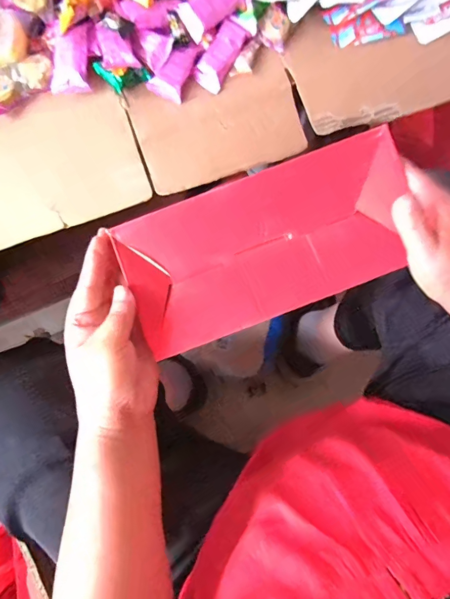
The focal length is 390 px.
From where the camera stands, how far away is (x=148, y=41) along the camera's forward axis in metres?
0.480

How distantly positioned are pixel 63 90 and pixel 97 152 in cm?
8.0

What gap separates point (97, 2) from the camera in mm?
467

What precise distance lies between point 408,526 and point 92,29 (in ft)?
1.983

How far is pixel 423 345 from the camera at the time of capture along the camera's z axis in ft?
1.465

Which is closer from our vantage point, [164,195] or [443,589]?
[443,589]

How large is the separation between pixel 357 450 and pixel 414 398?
15.8 cm

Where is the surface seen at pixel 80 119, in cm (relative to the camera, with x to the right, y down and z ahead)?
(-18.2, -22.7, 49.0)

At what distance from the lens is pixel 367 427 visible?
1.322 ft

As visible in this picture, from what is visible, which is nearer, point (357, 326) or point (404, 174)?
point (404, 174)

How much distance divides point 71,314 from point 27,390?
0.124 m

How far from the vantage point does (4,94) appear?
0.466 meters

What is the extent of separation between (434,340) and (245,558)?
300 millimetres

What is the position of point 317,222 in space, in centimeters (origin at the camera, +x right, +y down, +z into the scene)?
(8.5, -7.1, 35.6)

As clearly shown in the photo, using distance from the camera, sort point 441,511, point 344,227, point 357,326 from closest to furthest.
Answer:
point 441,511
point 344,227
point 357,326

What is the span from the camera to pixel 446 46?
1.759 feet

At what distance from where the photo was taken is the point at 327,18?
509mm

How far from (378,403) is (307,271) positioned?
8.29 inches

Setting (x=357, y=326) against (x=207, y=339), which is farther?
(x=357, y=326)

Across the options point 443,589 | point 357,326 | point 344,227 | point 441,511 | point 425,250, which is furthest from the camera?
point 357,326

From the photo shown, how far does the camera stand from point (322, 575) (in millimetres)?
242

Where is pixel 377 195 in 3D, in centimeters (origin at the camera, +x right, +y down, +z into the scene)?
(13.6, -9.3, 34.6)

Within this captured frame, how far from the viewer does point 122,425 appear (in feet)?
1.019
